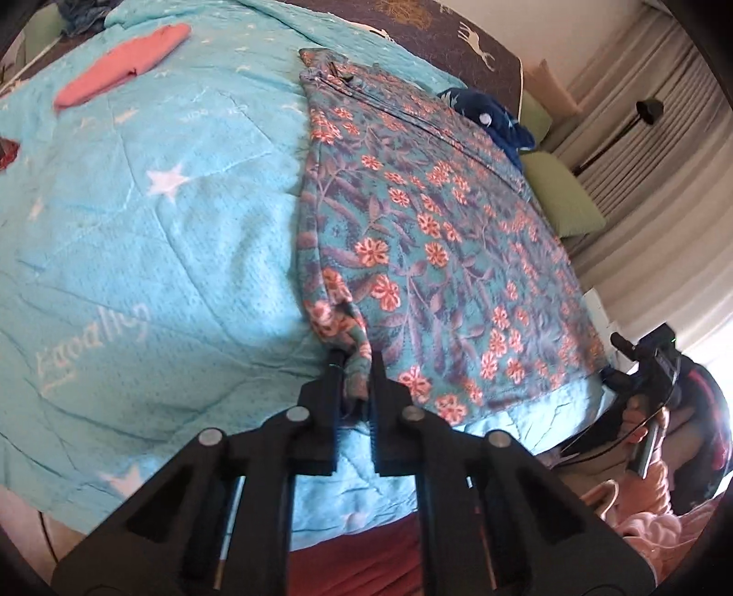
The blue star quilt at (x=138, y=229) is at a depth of 0.098 meters.
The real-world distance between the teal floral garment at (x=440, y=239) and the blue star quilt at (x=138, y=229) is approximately 0.178 meters.
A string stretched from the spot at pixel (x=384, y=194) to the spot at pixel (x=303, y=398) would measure 0.138 meters.
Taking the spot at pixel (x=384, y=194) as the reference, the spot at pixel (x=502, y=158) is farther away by 0.274 meters.
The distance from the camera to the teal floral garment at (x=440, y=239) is 0.183 meters.
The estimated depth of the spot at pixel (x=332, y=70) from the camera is 0.282 meters.
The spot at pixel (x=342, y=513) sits 0.088 meters from the camera.
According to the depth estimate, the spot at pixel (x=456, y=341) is 0.150 meters from the camera.
